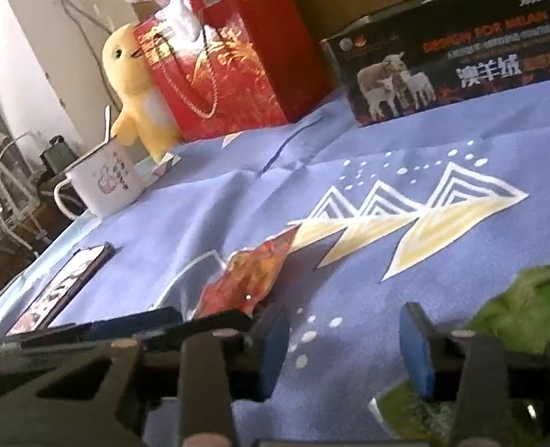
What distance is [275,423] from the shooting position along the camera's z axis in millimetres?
161

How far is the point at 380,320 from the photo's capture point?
0.583 ft

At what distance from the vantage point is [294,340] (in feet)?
0.644

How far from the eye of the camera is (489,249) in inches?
6.87

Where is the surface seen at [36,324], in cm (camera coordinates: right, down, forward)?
(-22.2, 9.3, 37.4)

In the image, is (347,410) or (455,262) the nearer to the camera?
(347,410)

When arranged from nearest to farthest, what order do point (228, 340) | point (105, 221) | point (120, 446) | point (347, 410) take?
point (120, 446), point (228, 340), point (347, 410), point (105, 221)

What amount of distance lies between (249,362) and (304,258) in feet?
0.515

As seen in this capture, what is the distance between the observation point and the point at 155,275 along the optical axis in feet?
1.108

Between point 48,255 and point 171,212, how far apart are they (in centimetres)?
26.2

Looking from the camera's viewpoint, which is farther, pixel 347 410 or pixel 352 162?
pixel 352 162

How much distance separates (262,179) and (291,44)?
0.758ft

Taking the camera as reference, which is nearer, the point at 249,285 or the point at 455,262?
the point at 455,262

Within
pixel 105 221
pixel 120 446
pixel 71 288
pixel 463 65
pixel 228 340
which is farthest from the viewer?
pixel 105 221

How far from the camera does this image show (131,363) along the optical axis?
0.083m

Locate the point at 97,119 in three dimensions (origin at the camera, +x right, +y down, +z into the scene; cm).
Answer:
(-35.5, -19.8, 84.0)

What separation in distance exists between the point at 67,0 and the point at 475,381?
0.957 m

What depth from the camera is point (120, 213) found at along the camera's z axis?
553 mm

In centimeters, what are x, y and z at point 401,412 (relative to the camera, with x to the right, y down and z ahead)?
(3.5, 5.5, 12.1)

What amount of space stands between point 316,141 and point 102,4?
63.5cm

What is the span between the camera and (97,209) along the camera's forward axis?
0.570 metres

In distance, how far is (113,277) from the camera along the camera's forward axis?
379 mm

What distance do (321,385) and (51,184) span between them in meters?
0.798
